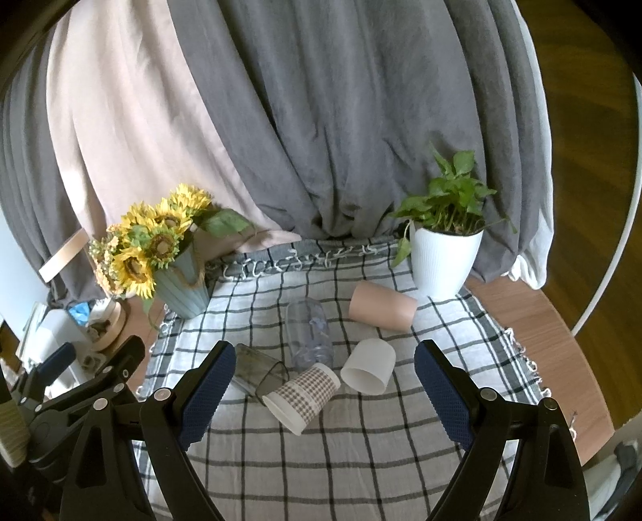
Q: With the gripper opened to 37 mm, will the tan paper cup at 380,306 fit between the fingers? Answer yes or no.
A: No.
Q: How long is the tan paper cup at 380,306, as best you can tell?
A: 104 mm.
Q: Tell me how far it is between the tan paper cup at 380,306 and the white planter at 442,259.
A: 131 mm.
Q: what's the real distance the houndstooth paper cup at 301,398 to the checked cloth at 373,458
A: 125 mm.
